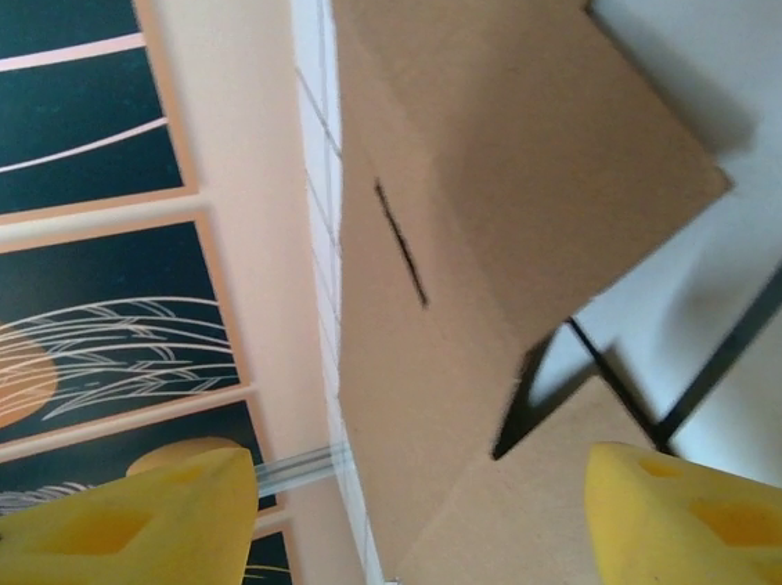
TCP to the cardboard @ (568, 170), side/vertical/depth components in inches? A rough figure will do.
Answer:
right 1 inch / up 2 inches / forward 2 inches
